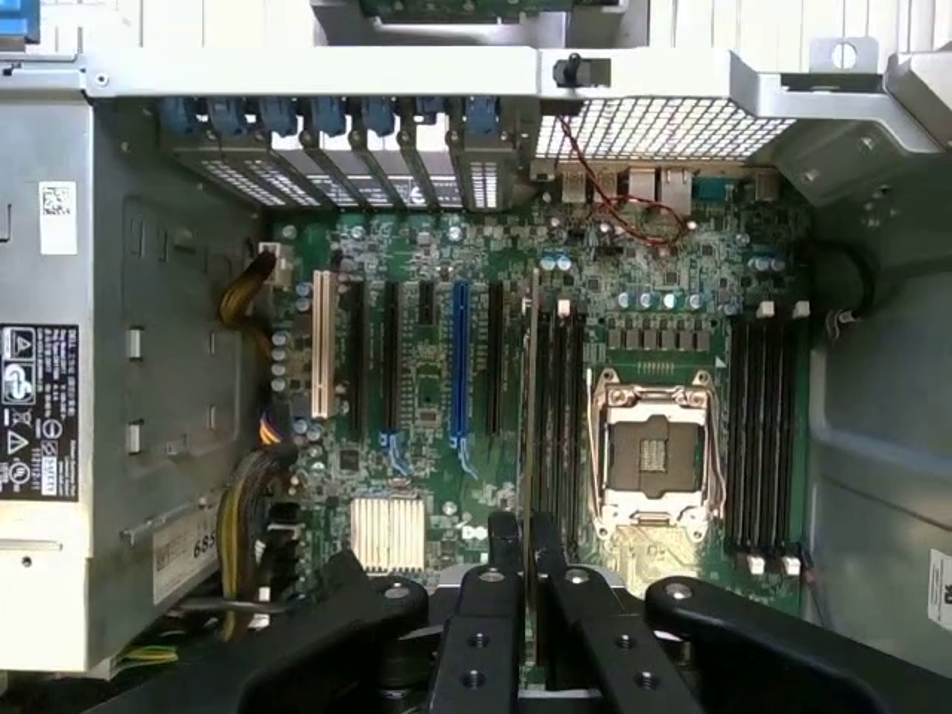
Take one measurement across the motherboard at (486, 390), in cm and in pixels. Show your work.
Physical size ≈ 31.5 cm
Edges: (272, 387), (805, 396)
Apparent size = √((805 − 272)² + (396 − 387)²) = 533 px
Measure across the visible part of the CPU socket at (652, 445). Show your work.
Physical size ≈ 8.1 cm
Edges: (650, 524), (655, 386)
Apparent size = √((655 − 650)² + (524 − 386)²) = 138 px
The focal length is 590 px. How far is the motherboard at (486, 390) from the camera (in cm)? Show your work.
Depth = focal length × physical size ÷ apparent size = 590 × 31.5 ÷ 533 = 34.9 cm
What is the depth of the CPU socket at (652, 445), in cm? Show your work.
Depth = focal length × physical size ÷ apparent size = 590 × 8.1 ÷ 138 = 34.6 cm
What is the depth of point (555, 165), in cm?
31.6
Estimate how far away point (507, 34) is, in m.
0.358
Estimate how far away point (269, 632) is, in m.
0.088
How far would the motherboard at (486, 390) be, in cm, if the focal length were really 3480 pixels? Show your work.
Depth = focal length × physical size ÷ apparent size = 3480 × 31.5 ÷ 533 = 205.7 cm
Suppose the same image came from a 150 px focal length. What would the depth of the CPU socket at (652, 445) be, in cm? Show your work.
Depth = focal length × physical size ÷ apparent size = 150 × 8.1 ÷ 138 = 8.8 cm
